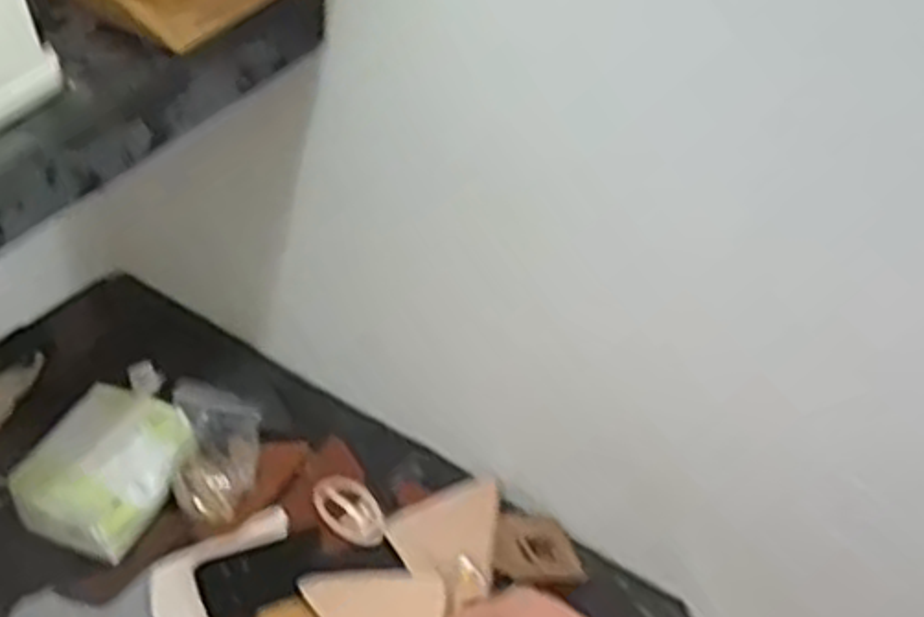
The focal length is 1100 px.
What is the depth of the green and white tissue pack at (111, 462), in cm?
85.3
